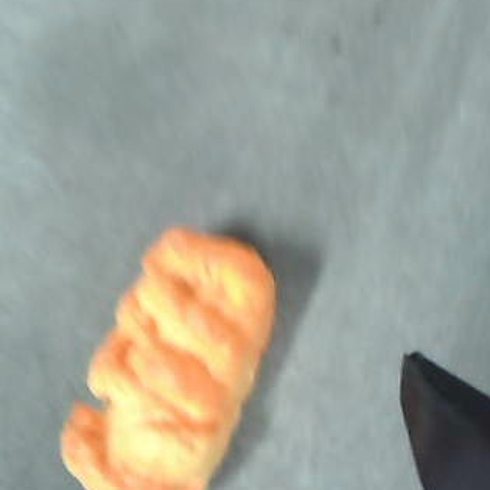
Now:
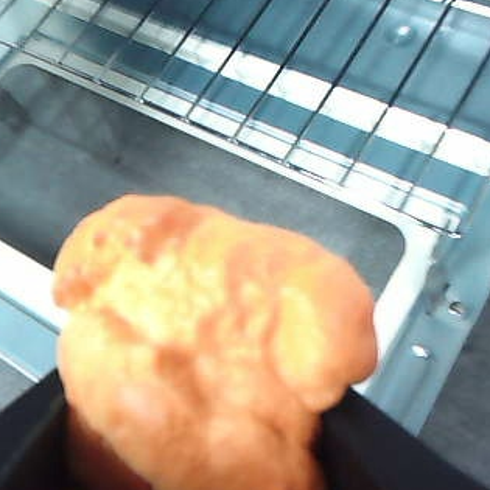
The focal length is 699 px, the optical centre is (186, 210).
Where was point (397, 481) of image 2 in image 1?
on the gripper
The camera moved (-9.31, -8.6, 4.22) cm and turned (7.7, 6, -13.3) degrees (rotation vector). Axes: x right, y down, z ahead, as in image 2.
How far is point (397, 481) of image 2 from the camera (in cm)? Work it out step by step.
In image 1: it moves with the camera, so can't triangulate
Depth by eye ≈ 8.1 cm
